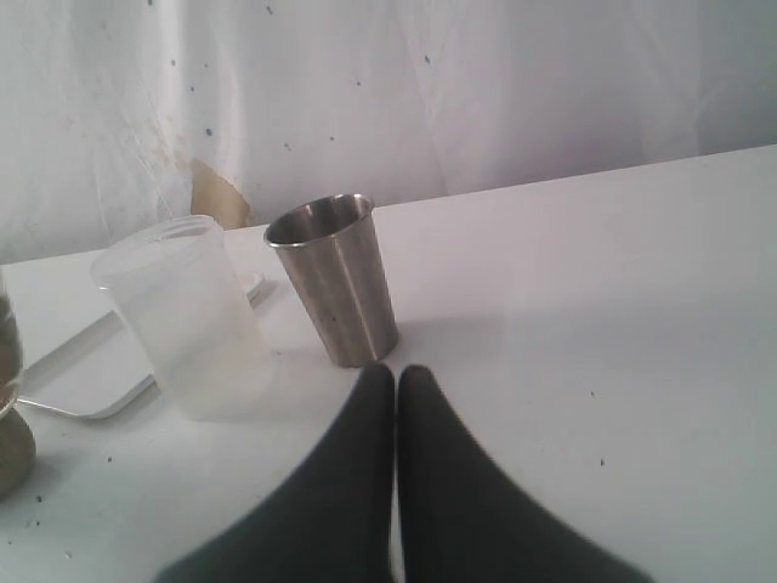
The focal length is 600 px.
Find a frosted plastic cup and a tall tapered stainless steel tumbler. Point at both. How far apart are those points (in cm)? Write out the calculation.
Frosted plastic cup: pixel (168, 276), depth ≈ 40.8 cm
Tall tapered stainless steel tumbler: pixel (324, 242), depth ≈ 41.4 cm
Offset in the image plane ≈ 10.8 cm
Depth offset = 41.4 - 40.8 = 0.6 cm
Total distance = sqrt(offset in the image plane^2 + depth offset^2) = sqrt(10.8^2 + 0.6^2) = 10.8 cm
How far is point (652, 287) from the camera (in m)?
0.47
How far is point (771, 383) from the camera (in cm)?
34.9
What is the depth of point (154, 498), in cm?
40.8
